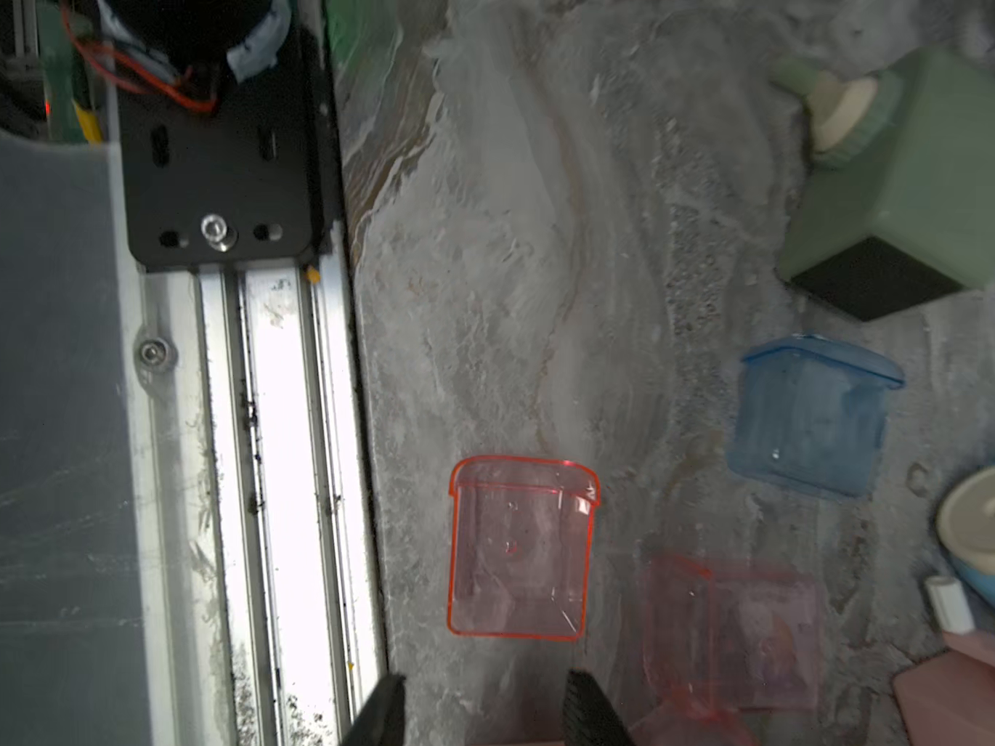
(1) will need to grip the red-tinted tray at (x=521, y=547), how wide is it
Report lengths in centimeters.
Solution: 6.0 cm
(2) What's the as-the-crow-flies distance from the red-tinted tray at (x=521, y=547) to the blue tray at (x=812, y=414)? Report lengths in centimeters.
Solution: 12.9 cm
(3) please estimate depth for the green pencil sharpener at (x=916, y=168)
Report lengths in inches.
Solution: 6.9 in
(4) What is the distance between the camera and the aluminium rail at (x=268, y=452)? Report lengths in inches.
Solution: 7.7 in
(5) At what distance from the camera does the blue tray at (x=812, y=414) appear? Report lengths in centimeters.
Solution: 19.9 cm
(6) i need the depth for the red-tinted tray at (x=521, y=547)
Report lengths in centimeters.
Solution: 20.5 cm
